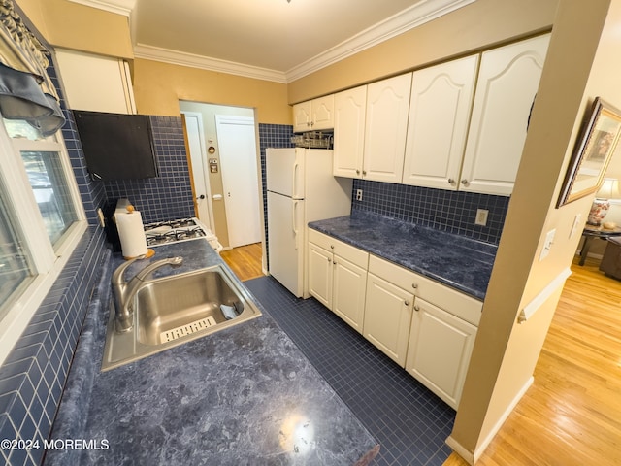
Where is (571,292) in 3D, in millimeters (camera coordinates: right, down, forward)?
(2959, 675, 2865)

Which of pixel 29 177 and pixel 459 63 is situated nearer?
pixel 29 177

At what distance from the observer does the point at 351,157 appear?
229 cm

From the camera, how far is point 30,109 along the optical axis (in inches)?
29.4

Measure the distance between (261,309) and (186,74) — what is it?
2.32 meters

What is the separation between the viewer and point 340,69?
2188 mm

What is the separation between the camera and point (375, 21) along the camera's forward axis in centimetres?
171

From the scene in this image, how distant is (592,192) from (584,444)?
1.38 m

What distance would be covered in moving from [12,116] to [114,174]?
960 mm

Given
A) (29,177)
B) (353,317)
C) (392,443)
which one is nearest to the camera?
(29,177)

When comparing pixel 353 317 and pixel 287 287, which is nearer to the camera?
pixel 353 317

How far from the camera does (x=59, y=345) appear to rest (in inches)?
28.3

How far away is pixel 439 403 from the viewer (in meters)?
1.62

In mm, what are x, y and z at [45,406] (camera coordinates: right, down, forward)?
(-610, 398, 582)

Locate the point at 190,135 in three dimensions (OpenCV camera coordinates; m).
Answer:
(-1.62, -1.32, 3.42)

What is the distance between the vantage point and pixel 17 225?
792mm

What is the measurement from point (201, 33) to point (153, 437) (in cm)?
236

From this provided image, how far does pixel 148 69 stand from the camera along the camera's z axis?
2.14 m

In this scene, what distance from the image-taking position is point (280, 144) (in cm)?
296

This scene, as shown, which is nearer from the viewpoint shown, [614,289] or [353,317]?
[353,317]

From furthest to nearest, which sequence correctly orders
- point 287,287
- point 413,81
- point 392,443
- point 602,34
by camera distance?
point 287,287 > point 413,81 > point 392,443 > point 602,34

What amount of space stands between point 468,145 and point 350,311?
4.92ft

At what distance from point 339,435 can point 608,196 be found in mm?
4905
